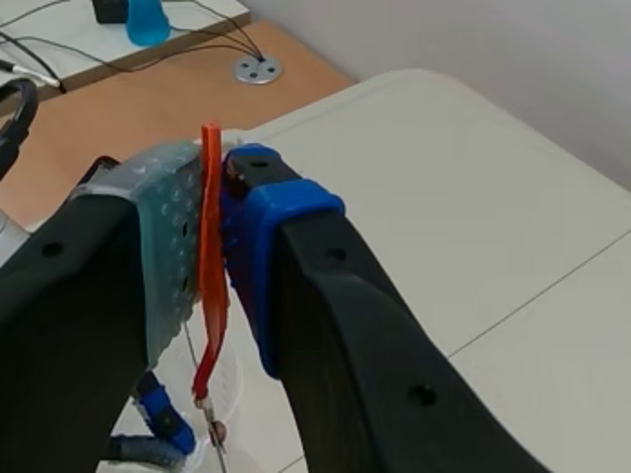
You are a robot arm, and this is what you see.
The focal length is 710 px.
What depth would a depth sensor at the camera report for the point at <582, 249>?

Approximately 548 mm.

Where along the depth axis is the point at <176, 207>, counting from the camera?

Approximately 114 mm.

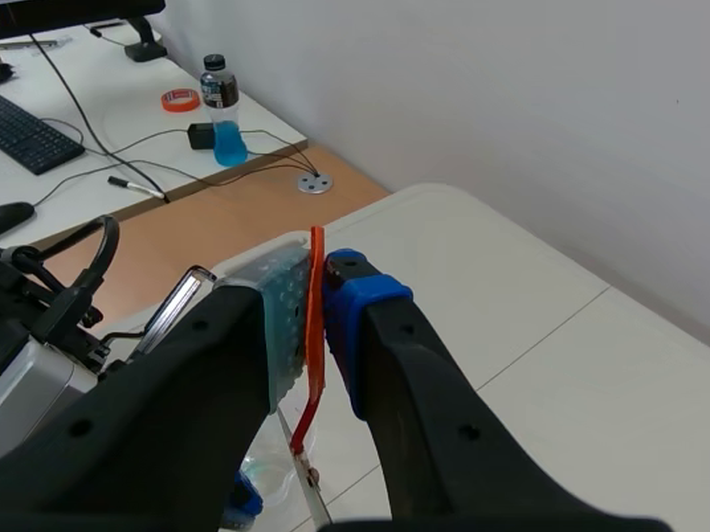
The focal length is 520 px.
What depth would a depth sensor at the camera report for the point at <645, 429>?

Approximately 440 mm.

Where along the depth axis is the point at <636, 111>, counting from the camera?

Approximately 586 mm.

